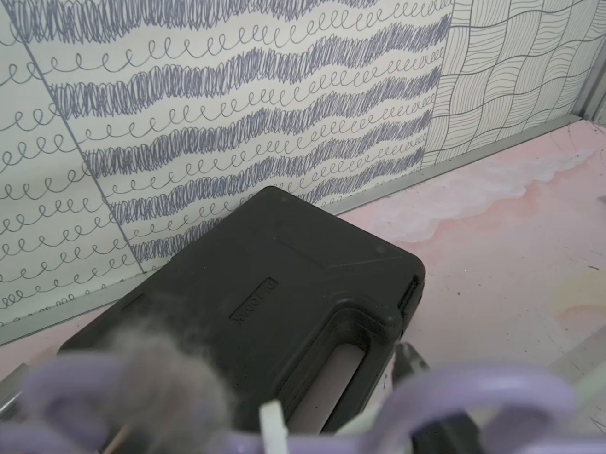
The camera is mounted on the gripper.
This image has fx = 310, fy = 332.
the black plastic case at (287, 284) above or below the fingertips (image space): above
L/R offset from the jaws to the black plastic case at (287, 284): left by 13 millimetres
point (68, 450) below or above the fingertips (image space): below
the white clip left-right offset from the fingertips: left by 7 millimetres
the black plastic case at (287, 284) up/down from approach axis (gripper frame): down by 87 millimetres
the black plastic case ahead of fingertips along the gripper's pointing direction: 125 millimetres
